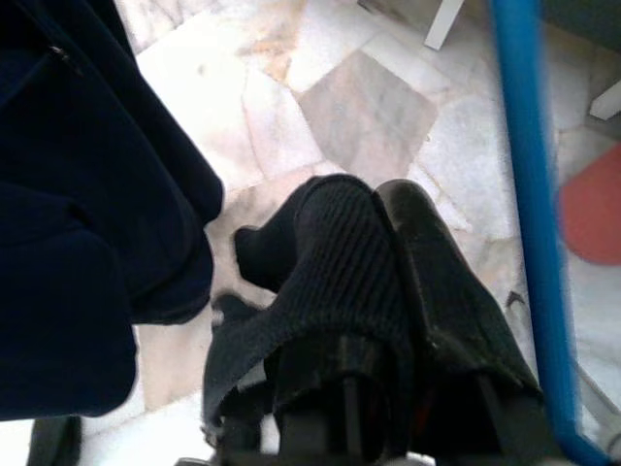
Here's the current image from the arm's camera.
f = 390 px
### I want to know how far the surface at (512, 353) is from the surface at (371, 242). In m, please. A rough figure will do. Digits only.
0.04

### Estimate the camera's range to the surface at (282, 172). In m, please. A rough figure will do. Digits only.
0.77

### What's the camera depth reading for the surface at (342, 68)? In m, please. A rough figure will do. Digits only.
0.84

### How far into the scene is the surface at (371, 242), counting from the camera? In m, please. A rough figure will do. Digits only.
0.07

